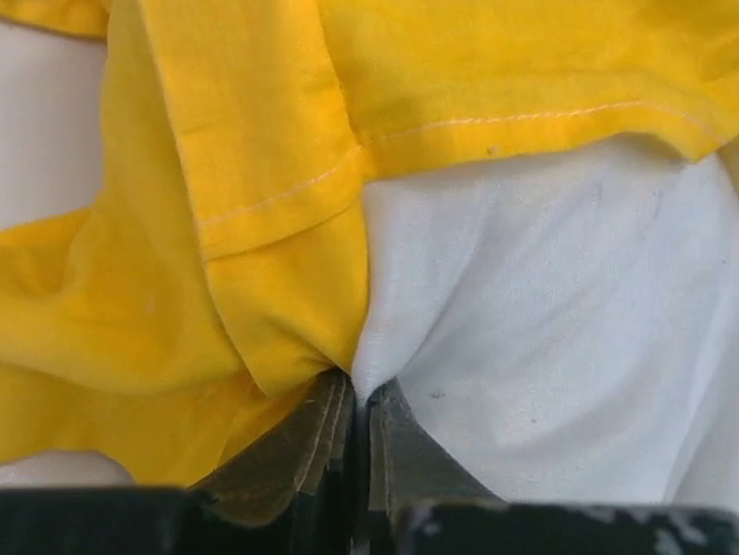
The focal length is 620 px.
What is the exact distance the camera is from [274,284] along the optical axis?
0.414 feet

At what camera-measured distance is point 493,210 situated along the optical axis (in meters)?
0.145

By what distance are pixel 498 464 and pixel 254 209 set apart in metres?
0.080

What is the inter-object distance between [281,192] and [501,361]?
0.065 metres

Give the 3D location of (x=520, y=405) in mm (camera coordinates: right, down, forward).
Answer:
(37, 31, 147)

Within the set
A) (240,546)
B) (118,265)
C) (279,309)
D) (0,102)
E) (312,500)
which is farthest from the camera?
(0,102)

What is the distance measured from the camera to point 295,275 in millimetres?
127

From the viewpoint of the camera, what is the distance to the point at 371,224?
13.0 cm

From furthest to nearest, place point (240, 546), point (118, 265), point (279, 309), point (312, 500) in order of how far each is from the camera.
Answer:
point (118, 265) > point (279, 309) > point (312, 500) > point (240, 546)

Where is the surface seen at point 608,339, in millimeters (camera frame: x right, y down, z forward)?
(63, 16, 160)

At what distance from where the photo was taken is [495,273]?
14.4cm

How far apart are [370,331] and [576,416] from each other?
6.4 cm

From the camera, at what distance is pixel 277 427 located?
9.8 centimetres

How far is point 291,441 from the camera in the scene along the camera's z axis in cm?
9.6

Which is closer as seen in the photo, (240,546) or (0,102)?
(240,546)

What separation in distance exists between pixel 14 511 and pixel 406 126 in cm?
11.2

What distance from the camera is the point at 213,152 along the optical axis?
12.7cm

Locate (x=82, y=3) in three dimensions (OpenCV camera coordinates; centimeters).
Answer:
(-13.0, -12.3, 28.4)

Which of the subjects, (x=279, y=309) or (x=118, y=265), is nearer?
(x=279, y=309)

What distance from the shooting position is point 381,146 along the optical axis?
0.437 feet

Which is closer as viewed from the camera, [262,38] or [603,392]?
[262,38]

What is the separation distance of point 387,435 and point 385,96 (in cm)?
7.2

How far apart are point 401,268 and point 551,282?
45 mm
